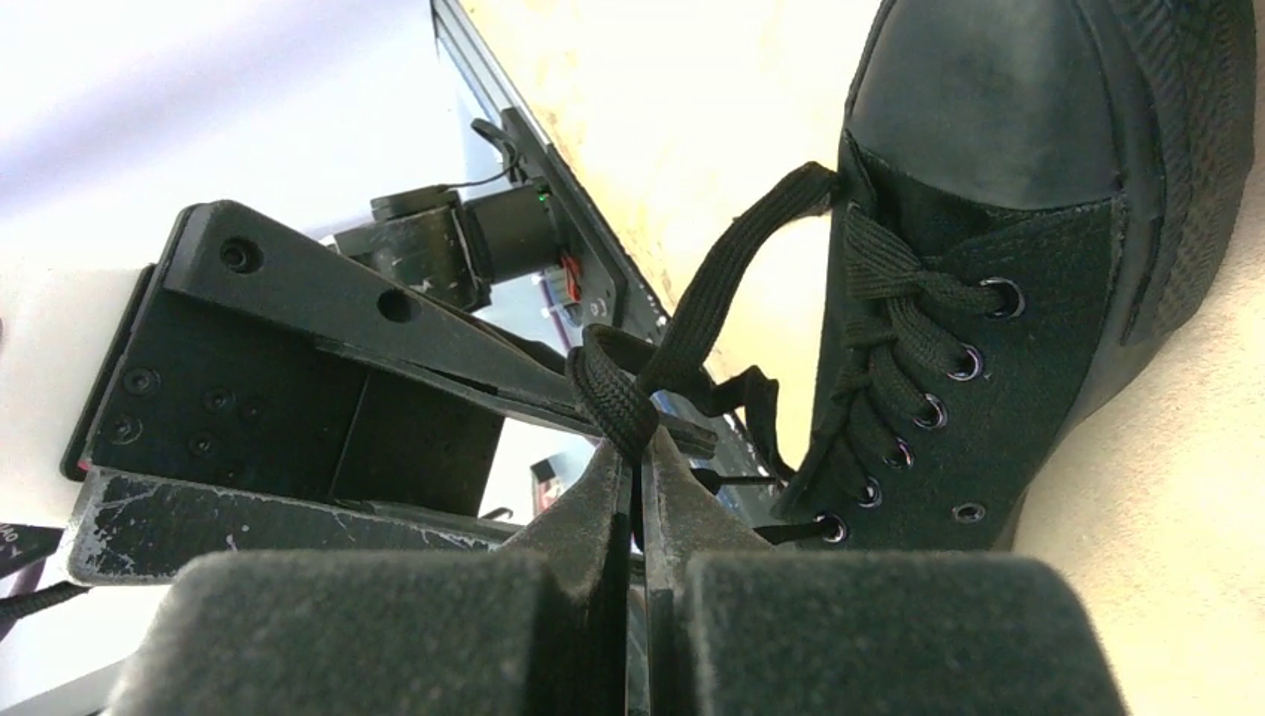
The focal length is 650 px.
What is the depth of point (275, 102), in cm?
60.0
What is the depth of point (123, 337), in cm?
13.2
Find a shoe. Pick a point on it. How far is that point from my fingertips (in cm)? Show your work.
Where the fingertips would meet: pixel (637, 435), depth: about 15.0 cm
Shoe: pixel (1034, 190), depth: about 11.6 cm
Forward = object depth - fingertip depth = 11.6 - 15.0 = -3.4 cm
Right of the fingertips: about 7.2 cm
Down from the fingertips: about -4.8 cm
Straight-line distance = sqrt(forward^2 + right^2 + down^2) = sqrt((-3.4)^2 + 7.2^2 + (-4.8)^2) = 9.3 cm
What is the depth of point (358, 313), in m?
0.142
